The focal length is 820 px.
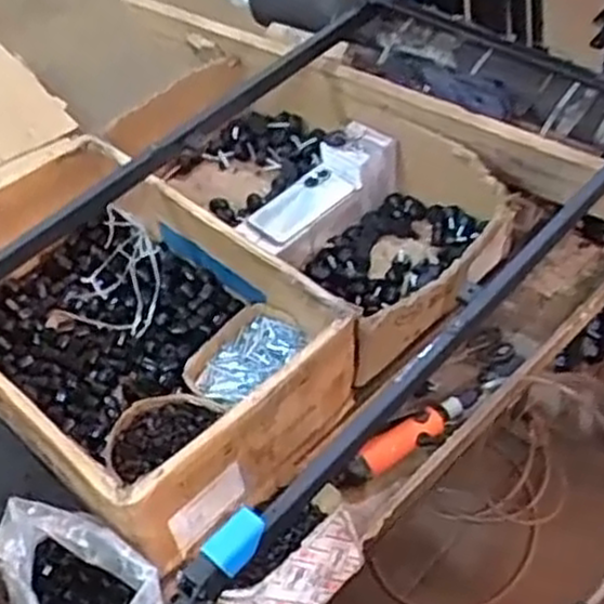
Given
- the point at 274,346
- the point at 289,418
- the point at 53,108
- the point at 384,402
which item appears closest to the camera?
the point at 384,402

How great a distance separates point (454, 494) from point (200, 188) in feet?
2.728

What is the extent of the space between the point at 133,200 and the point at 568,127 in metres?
0.630

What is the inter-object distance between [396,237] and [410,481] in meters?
0.393

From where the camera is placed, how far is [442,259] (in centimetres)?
119.1

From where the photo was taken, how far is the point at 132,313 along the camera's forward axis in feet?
3.801

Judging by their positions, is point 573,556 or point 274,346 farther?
point 573,556

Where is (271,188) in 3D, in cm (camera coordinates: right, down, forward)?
(-5.1, -18.6, 136.7)

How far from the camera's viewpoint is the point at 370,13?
1.326m

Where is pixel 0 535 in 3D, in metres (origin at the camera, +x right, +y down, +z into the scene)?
(-0.306, 0.236, 0.821)

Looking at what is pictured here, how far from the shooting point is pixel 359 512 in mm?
1011

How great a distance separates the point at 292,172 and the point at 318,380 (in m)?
0.512

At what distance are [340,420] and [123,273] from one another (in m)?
0.397

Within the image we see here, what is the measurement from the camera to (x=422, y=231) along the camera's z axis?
1.259 metres

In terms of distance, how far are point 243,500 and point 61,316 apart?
0.411 m

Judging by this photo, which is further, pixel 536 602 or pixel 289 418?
pixel 536 602

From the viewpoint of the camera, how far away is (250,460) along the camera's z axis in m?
0.927

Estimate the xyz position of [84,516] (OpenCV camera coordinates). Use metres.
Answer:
(-0.231, 0.229, 0.865)

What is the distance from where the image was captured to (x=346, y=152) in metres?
1.257

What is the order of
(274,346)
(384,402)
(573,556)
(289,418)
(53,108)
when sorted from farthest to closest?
(53,108) > (573,556) > (274,346) > (289,418) > (384,402)

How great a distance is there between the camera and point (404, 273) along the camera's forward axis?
3.842ft

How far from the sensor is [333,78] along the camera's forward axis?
1.313m

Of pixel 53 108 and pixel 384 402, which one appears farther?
pixel 53 108
